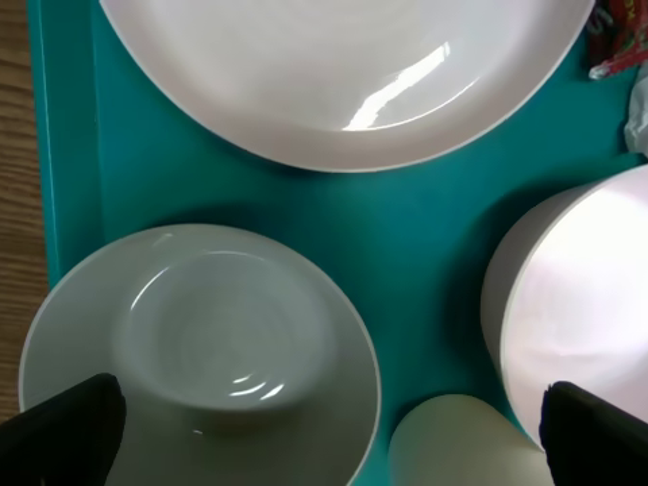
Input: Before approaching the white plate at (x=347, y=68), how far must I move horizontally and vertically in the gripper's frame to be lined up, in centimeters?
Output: Aligning the claw with the white plate at (x=347, y=68) in the end effector's frame takes 0.6 centimeters right and 5.9 centimeters up.
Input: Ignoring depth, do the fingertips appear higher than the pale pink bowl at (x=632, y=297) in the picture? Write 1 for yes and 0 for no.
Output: 0.
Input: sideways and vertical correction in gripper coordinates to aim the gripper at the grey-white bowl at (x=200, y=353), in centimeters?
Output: To line the gripper up with the grey-white bowl at (x=200, y=353) in its own frame, it should move 5.7 centimeters left and 5.3 centimeters down.
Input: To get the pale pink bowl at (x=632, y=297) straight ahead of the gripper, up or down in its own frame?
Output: In the tool frame, the vertical direction toward the pale pink bowl at (x=632, y=297) is down.
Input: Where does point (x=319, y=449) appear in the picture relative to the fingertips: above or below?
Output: Point (x=319, y=449) appears below the fingertips in the picture.
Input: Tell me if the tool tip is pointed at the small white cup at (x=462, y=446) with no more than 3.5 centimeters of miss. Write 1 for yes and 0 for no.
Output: 0
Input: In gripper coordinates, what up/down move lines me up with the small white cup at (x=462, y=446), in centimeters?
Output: The up/down move of the end effector in its own frame that lines it up with the small white cup at (x=462, y=446) is 6.4 centimeters down.
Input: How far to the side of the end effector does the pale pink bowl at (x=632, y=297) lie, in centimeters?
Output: 13.6 centimeters right, roughly.
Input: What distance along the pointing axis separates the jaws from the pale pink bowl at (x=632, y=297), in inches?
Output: Approximately 3.8 inches.
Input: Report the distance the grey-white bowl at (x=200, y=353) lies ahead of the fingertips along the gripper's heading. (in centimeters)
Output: About 7.8 centimeters along the axis.
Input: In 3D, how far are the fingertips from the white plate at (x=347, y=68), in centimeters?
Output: Around 12.9 centimeters to the white plate at (x=347, y=68).
